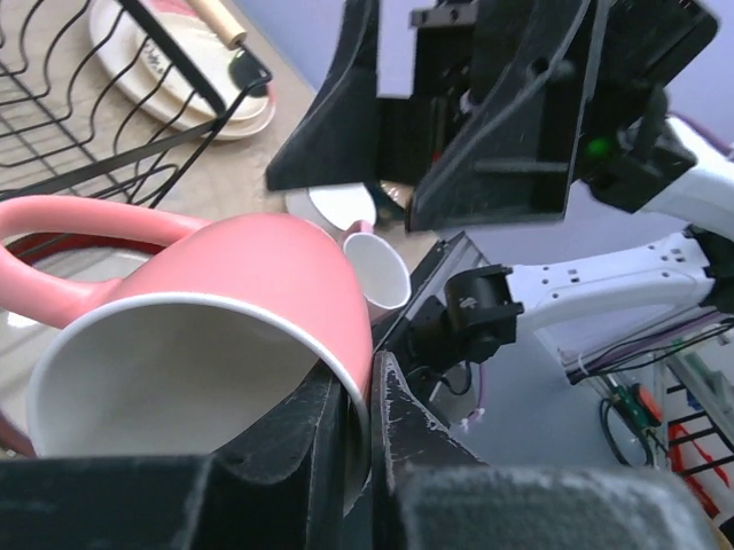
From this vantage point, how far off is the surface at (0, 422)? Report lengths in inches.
The camera is 11.7 inches from the surface at (0, 422).

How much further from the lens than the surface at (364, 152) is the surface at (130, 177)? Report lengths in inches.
by 7.9 inches

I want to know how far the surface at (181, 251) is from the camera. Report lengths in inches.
About 5.3 inches from the camera.

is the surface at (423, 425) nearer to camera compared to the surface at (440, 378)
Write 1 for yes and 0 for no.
1

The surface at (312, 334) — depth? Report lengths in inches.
The depth is 4.3 inches.

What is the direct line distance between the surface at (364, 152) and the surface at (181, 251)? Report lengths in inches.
It's about 6.4 inches.

